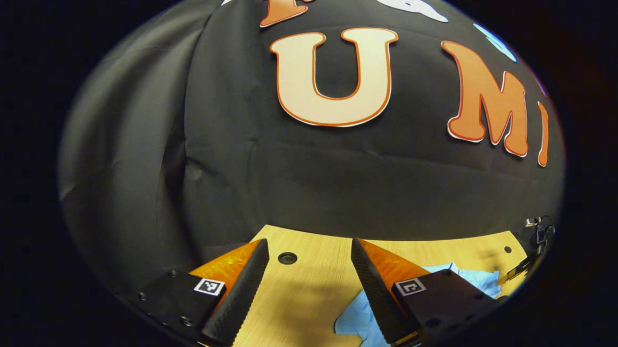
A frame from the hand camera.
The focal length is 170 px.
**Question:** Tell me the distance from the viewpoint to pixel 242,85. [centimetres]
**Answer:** 42.2 cm

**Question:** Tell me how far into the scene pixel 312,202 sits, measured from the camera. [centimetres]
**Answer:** 46.5 cm

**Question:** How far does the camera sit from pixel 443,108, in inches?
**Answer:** 10.2 in

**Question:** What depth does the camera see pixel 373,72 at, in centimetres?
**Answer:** 29.5 cm

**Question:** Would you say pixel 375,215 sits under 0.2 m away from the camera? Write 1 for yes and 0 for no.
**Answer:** 0

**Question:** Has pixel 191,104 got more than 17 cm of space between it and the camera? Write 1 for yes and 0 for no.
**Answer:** 1

